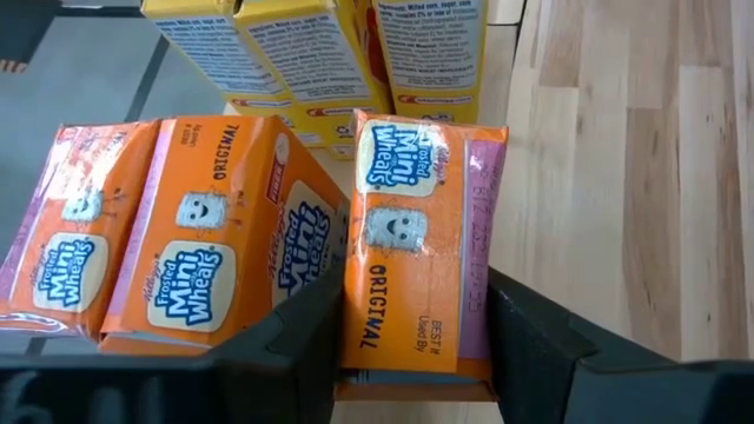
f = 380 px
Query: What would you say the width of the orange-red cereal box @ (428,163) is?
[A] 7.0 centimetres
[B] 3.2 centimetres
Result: B
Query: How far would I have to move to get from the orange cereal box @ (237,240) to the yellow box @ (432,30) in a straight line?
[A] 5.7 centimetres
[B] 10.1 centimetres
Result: B
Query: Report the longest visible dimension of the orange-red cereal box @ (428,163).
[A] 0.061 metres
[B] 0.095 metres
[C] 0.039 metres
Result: A
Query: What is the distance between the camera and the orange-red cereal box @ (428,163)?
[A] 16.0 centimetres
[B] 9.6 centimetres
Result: B
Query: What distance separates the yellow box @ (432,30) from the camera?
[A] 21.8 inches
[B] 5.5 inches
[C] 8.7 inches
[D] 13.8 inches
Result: B
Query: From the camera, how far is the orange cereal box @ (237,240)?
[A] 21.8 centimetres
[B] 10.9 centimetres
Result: B
